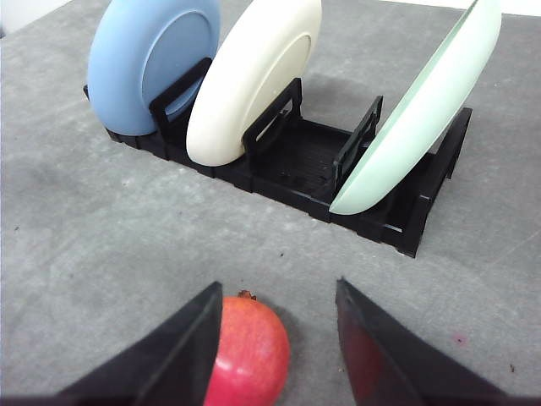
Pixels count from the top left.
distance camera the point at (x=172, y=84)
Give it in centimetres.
42.8 cm

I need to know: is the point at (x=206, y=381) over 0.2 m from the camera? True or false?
false

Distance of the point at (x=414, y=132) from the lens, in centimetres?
23.0 cm

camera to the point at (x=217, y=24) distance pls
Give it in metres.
0.436 m

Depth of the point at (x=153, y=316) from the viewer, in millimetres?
331 mm

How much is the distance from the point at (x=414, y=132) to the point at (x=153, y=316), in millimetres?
257 mm

